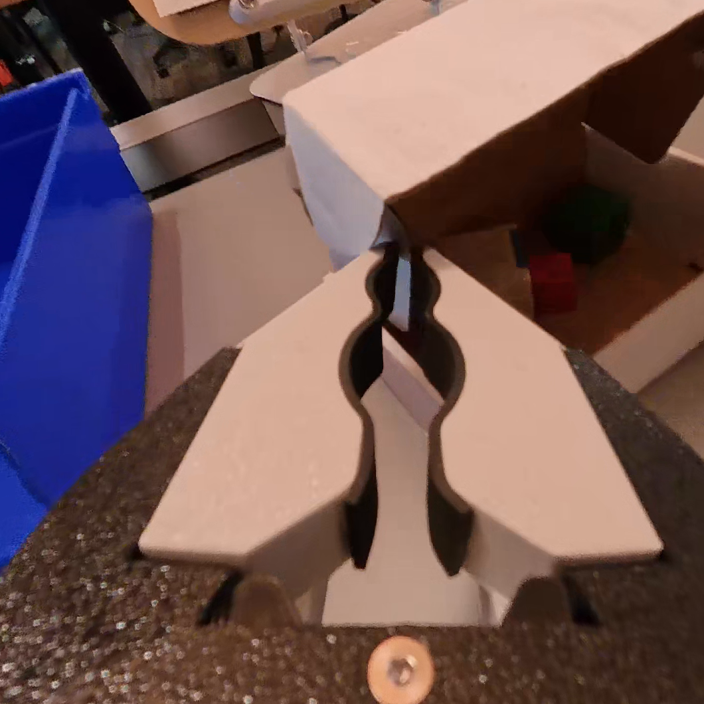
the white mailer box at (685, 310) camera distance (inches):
7
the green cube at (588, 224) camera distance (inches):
9
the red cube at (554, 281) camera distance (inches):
9
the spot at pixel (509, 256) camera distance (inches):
9
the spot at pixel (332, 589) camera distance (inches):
8
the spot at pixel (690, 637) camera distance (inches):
2
